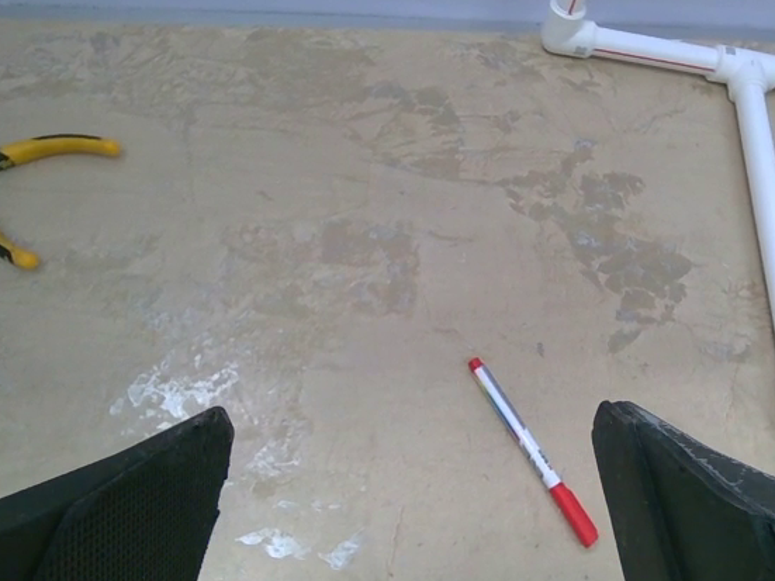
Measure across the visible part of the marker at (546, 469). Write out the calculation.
Actual span ≈ 14.2 cm
Opposite edges: (475, 358), (594, 544)
Span in the image = √((594 − 475)² + (544 − 358)²) = 221 px
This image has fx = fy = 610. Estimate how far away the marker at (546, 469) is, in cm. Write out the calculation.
Distance = focal length × actual span ÷ span in the image = 610 × 14.2 ÷ 221 = 39.2 cm
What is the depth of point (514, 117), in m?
0.537
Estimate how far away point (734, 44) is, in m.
0.647
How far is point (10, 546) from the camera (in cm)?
6.7
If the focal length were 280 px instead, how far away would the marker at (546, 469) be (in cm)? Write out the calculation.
Distance = focal length × actual span ÷ span in the image = 280 × 14.2 ÷ 221 = 18.0 cm
